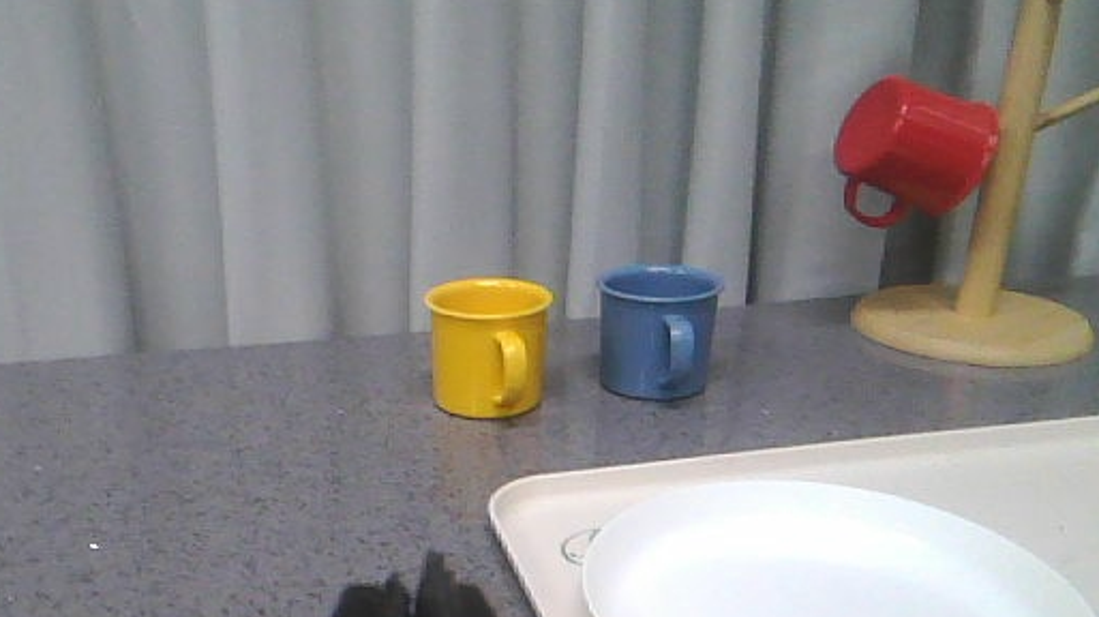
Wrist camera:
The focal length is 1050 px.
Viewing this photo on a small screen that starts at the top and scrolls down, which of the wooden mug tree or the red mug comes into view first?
the red mug
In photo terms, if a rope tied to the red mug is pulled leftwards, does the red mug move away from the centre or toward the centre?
toward the centre
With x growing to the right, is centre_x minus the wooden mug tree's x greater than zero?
no
